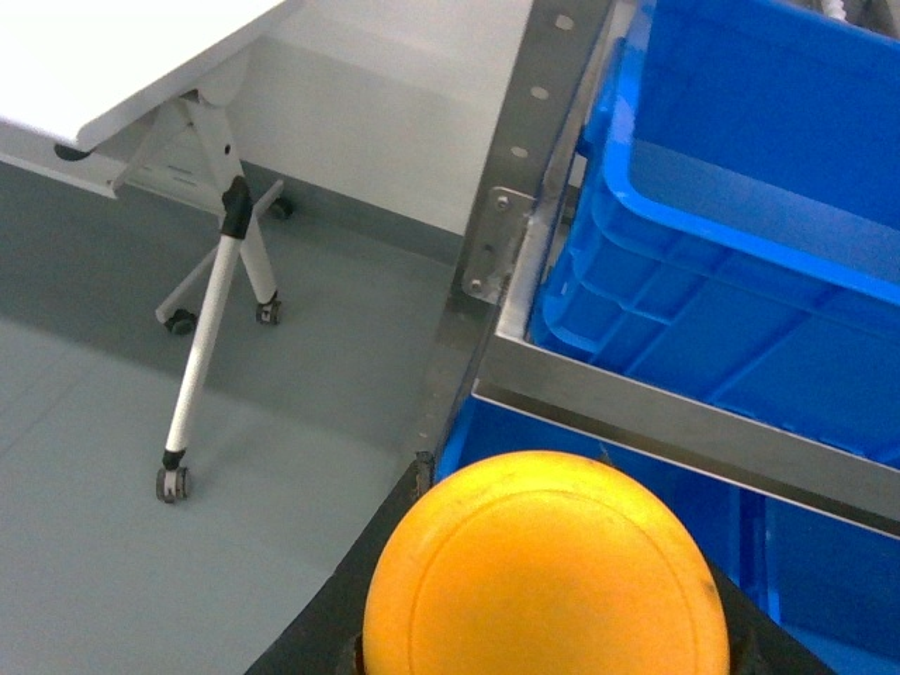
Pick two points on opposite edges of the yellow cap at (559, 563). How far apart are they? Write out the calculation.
True size ≈ 4.0 cm
Edge pixels: (378, 563), (705, 563)
Apparent size = 705 - 378 = 327 px
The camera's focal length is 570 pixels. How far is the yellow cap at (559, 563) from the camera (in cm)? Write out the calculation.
Distance = focal length · true size / apparent size = 570 · 4.0 / 327 = 7.0 cm
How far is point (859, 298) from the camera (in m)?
0.302
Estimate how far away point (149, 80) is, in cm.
59.4
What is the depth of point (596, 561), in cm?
6.4
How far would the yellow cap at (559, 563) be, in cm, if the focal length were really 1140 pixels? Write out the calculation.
Distance = focal length · true size / apparent size = 1140 · 4.0 / 327 = 13.9 cm
